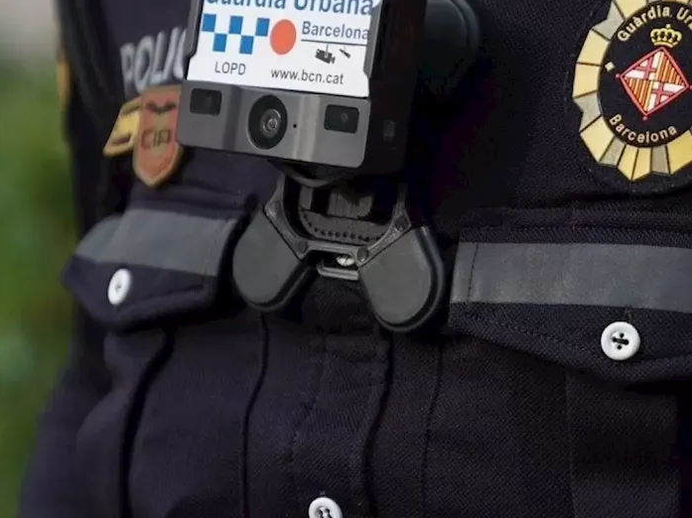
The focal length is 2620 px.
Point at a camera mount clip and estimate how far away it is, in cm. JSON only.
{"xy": [356, 258], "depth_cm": 95.5}
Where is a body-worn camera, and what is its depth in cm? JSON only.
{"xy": [326, 120], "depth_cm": 91.9}
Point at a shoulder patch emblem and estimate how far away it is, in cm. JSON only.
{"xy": [663, 82], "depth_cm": 91.0}
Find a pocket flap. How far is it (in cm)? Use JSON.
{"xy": [645, 299], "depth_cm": 90.1}
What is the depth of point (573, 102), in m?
0.929
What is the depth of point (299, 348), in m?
0.983
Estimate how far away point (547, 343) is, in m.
0.915
